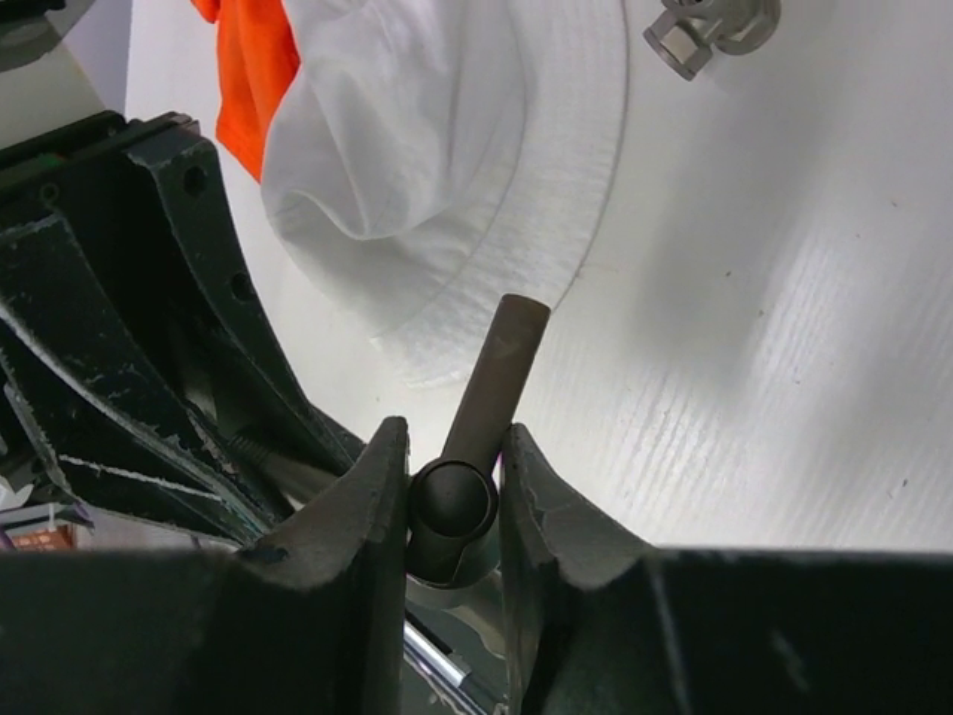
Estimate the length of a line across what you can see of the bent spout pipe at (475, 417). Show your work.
True span ~ 7.0 cm
Opposite edges: (436, 585), (505, 295)
Span in the image = sqrt((505 - 436)**2 + (585 - 295)**2) = 298 px
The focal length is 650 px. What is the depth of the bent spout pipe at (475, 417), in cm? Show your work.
Depth = focal length * true span / span in the image = 650 * 7.0 / 298 = 15.3 cm
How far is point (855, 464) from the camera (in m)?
0.23
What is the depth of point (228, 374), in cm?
19.2
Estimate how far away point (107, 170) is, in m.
0.15
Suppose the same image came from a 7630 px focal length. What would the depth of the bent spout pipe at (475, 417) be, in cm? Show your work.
Depth = focal length * true span / span in the image = 7630 * 7.0 / 298 = 179.2 cm
